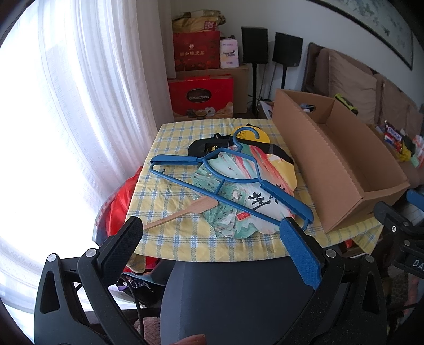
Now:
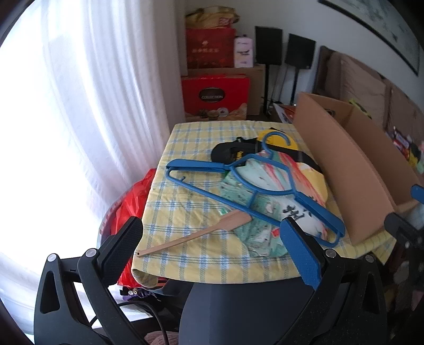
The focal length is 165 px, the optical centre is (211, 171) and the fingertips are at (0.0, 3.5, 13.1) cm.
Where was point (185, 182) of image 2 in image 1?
[165, 174]
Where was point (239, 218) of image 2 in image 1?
[207, 203]
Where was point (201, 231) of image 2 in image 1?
[175, 214]
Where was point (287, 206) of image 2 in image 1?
[253, 193]
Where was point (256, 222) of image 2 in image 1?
[223, 206]
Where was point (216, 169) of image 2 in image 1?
[191, 162]
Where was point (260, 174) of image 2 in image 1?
[230, 165]
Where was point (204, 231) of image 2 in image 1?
[177, 214]
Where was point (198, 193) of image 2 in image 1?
[176, 183]
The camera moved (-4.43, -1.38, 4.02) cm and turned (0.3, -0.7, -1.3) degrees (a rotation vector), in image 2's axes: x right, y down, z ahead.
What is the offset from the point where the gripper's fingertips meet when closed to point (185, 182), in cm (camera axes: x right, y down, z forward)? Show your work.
Same point in image 1: (165, 174)
Lens distortion: too large to triangulate
Estimated depth ≈ 28.1 cm
Right of the camera = (x - centre x) * depth / focal length = (185 - 211) * 28.1 / 165 = -4.4 cm
Down from the camera = (y - centre y) * depth / focal length = (182 - 171) * 28.1 / 165 = 1.9 cm
Offset = (right, down, depth) - fingertips = (-4.4, 1.9, 28.1) - (0.0, 3.5, 13.1) = (-4.4, -1.6, 15.0) cm
Is that point where the fingertips would close? no
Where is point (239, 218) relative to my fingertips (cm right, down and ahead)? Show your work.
Same point in image 1: (207, 203)
Lens distortion: small
Corrected for the turn = (207, 203) rotated by (-0.3, 0.7, 1.3) degrees = (208, 204)
Parallax in x = 208 - 239 = -31 px
Pixels from centre = 208 - 211 = -3 px
Depth = (focal length * move right - pixels from centre * move ahead) / parallax = (165 * (-4.43) - (-3) * 4.02) / (-31) = (-730.95 - (-12.06)) / (-31) = -718.89 / (-31) = 23.2 cm
Right of the camera ≈ 4.2 cm
Down from the camera ≈ 6.8 cm
Offset = (right, down, depth) - fingertips = (4.2, 6.8, 23.2) - (0.0, 3.5, 13.1) = (4.2, 3.3, 10.1) cm
Is that point where the fingertips would close? no
